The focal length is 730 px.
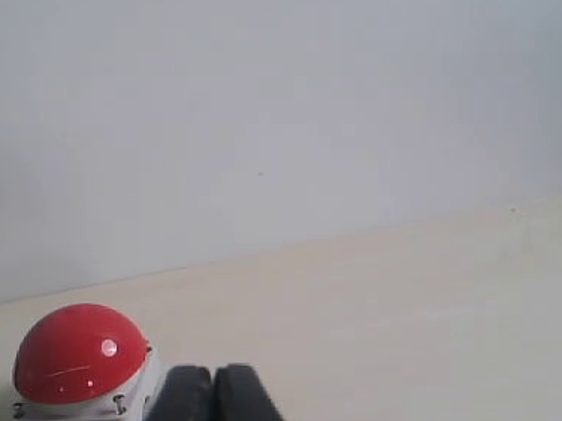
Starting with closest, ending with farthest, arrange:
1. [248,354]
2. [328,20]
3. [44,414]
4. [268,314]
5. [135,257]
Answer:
[44,414] → [248,354] → [268,314] → [328,20] → [135,257]

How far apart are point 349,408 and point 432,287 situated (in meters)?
0.17

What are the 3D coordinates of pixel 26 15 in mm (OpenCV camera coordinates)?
(-211, -162, 596)

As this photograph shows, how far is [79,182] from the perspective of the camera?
0.66 meters

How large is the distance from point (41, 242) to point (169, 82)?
0.643 ft

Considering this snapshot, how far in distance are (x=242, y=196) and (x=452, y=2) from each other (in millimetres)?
250

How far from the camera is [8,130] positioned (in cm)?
63.1

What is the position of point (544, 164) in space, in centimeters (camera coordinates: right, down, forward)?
(25.0, -4.4, 73.8)

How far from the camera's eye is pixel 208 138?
2.189ft

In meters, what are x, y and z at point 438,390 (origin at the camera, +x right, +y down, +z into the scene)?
(0.099, 0.114, 0.479)

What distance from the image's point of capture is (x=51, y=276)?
0.70 m

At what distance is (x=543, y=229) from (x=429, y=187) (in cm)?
10.7

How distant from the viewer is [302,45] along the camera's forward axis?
64.8 centimetres

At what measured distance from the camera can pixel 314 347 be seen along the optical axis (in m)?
0.54

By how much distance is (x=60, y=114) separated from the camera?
0.63 meters

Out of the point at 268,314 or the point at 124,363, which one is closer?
the point at 124,363

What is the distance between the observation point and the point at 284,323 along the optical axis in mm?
577

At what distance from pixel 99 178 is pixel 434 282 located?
30.7cm

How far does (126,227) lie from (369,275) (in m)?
0.23

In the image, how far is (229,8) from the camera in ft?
2.05

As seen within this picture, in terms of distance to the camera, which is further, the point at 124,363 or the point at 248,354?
the point at 248,354

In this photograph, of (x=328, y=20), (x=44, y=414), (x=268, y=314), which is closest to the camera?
(x=44, y=414)
